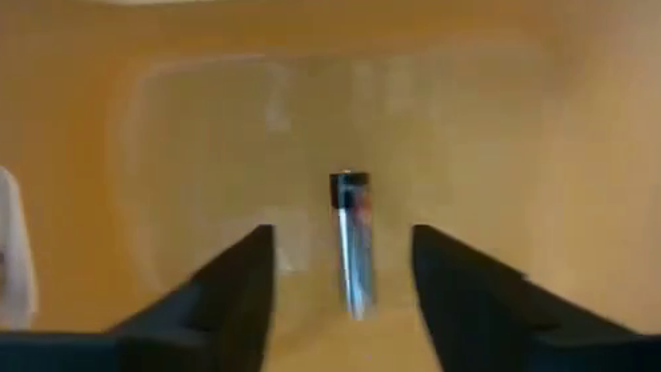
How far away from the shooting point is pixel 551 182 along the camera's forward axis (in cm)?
18.6

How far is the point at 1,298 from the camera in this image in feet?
0.61

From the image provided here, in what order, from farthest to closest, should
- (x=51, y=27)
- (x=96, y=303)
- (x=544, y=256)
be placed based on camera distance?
(x=544, y=256), (x=96, y=303), (x=51, y=27)

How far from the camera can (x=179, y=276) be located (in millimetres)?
187

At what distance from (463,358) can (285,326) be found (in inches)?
4.81

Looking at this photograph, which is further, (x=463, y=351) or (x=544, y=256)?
(x=544, y=256)

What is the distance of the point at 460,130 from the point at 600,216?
0.07 metres

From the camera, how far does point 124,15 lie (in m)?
0.13

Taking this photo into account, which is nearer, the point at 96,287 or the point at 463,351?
the point at 463,351

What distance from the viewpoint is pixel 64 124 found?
148mm

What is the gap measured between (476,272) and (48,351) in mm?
68

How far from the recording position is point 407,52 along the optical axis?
0.567 feet

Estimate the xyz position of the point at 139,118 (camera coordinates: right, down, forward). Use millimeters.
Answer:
(-79, -28, 173)

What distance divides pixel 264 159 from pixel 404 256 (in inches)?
2.88

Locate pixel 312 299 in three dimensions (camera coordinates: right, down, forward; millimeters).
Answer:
(-8, 50, 192)

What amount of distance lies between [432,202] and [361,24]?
7.8 centimetres

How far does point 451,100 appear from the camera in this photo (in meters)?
0.18

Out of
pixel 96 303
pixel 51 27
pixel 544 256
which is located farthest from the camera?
pixel 544 256

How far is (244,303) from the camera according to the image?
0.233ft

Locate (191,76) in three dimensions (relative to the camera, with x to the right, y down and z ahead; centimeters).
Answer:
(-5.6, -4.4, 17.1)

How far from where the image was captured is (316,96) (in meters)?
0.17

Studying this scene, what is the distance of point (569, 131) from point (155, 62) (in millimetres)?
172
